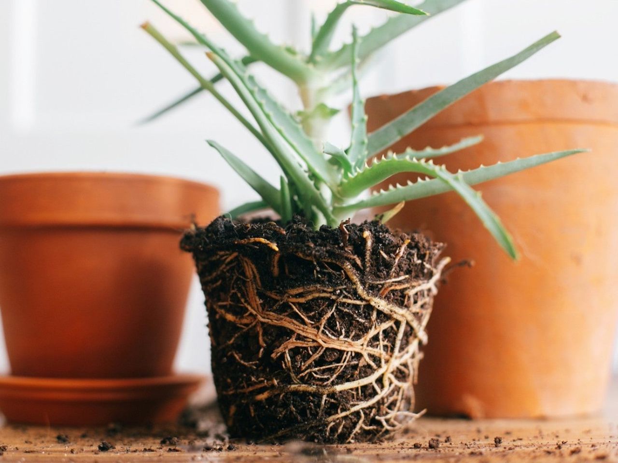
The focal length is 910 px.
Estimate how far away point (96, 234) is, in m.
0.50
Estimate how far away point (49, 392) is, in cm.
48.2
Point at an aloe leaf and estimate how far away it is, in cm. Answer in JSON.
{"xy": [442, 188], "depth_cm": 40.0}
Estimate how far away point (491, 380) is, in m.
0.49
